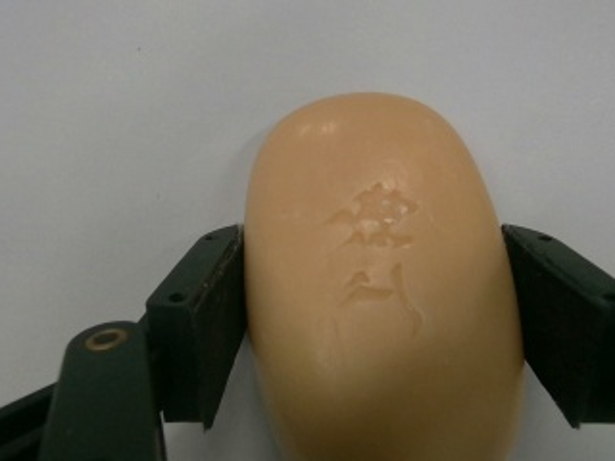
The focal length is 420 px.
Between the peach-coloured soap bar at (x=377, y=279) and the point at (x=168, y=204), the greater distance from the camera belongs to the point at (x=168, y=204).
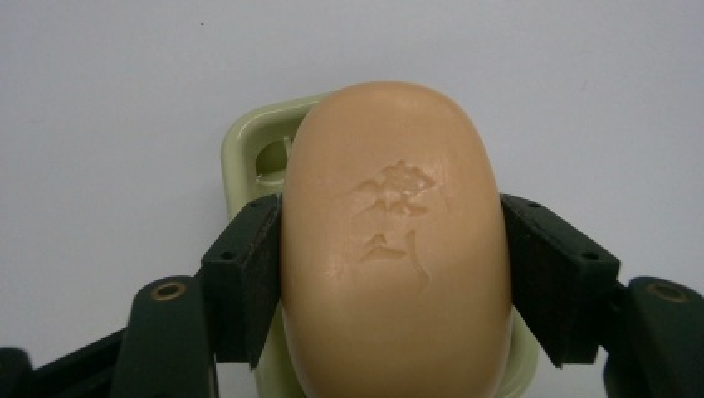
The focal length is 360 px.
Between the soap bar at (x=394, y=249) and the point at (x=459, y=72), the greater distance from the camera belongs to the point at (x=459, y=72).
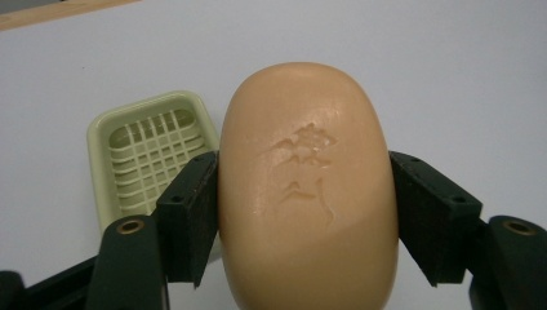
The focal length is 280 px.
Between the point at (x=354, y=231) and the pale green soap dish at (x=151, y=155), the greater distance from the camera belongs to the pale green soap dish at (x=151, y=155).
